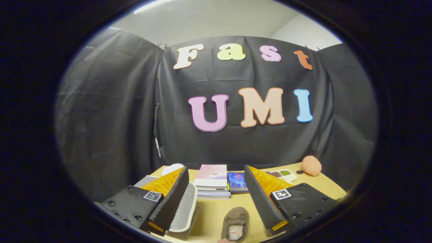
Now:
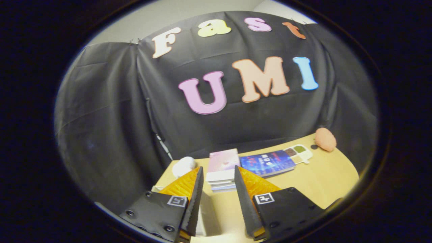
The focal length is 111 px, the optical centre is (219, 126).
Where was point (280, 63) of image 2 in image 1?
[281, 95]
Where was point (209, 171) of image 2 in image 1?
[197, 178]
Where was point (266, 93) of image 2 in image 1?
[262, 122]
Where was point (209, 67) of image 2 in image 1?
[218, 89]
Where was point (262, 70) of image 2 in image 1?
[263, 99]
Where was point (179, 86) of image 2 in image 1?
[189, 101]
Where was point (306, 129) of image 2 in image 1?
[295, 158]
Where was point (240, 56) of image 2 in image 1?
[247, 83]
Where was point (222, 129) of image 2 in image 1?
[217, 147]
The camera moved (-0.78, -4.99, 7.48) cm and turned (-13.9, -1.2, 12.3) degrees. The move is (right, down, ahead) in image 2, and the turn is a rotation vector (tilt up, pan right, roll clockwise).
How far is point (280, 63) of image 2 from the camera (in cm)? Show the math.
Same point in image 1: (281, 95)
Lens distortion: too large to triangulate
Depth by eye ≈ 56.3 cm
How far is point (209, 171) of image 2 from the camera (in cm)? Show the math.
Same point in image 1: (197, 178)
Lens distortion: too large to triangulate
Depth by eye ≈ 47.8 cm
